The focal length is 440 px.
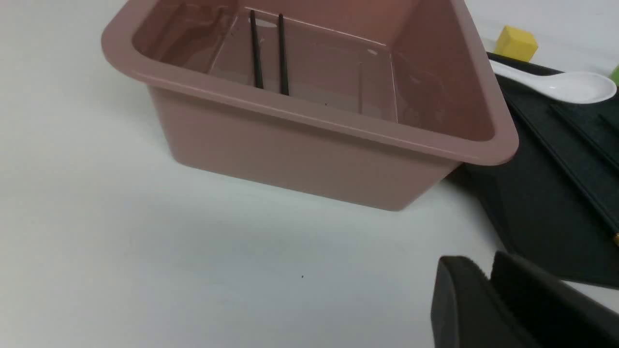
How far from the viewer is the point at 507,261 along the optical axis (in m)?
0.109

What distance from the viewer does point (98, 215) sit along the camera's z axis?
24.5 centimetres

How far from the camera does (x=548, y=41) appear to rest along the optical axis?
0.613 m

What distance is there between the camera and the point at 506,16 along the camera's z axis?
593 millimetres

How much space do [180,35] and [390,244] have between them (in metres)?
0.199

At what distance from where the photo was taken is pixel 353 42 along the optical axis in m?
0.462

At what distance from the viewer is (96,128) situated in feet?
0.953

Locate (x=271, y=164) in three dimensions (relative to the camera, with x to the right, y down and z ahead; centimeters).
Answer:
(-2.5, -0.9, 26.8)

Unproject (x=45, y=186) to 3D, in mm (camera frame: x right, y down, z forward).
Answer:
(-151, 4, 250)

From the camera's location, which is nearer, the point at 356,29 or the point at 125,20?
the point at 125,20

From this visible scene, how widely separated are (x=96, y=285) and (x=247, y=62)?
23.9 centimetres

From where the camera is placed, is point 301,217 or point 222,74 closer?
point 301,217

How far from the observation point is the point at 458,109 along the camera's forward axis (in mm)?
289

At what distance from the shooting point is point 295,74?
1.299 ft

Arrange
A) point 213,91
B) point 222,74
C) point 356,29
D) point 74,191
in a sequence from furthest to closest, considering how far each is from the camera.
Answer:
point 356,29, point 222,74, point 74,191, point 213,91

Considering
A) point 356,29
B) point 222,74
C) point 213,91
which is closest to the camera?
point 213,91

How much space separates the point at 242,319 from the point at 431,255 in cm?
13.3

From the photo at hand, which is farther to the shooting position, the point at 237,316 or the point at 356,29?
the point at 356,29

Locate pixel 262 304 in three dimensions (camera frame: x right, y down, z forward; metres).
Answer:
(-0.026, 0.067, 0.233)

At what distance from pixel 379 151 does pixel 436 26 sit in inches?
7.19

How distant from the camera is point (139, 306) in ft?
0.708

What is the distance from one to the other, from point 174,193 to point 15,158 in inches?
3.66

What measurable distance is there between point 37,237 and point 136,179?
0.062 meters
